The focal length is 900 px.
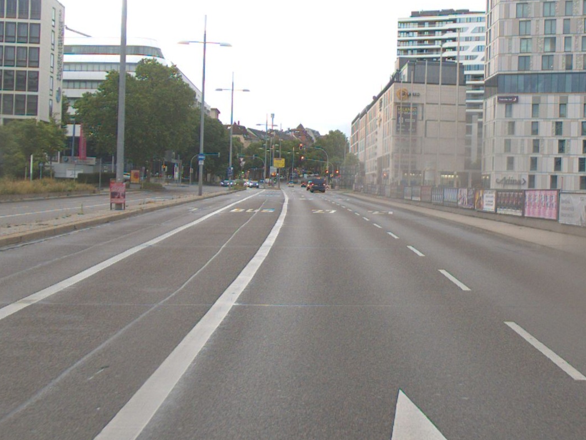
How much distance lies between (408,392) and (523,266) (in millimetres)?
10350

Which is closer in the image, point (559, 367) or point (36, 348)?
point (559, 367)

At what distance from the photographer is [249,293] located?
12320mm

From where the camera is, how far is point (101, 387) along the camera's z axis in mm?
6902

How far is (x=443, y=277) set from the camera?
1473cm

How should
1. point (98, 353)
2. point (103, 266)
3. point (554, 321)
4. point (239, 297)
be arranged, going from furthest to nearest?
point (103, 266), point (239, 297), point (554, 321), point (98, 353)

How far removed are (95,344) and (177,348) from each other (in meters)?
0.86

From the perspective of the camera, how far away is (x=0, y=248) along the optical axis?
64.2ft

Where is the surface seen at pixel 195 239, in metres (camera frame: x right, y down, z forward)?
(-2.44, 0.47, 22.91)

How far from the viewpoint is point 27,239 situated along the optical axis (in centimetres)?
2239

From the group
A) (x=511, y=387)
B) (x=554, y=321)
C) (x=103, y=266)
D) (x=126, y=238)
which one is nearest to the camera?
(x=511, y=387)

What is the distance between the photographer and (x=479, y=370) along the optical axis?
7.37 m

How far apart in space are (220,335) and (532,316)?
366 cm

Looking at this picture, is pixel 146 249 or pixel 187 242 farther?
pixel 187 242

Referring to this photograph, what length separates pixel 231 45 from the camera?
7636 centimetres

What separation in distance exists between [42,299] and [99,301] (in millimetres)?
825

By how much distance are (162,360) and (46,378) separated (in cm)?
104

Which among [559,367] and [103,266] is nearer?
[559,367]

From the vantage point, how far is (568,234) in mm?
24005

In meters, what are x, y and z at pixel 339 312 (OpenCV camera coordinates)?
(0.55, 1.03, 10.59)

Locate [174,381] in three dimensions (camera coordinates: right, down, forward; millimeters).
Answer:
(-910, 1182, 7104)

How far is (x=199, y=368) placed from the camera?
747cm

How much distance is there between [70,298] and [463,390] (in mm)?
6692
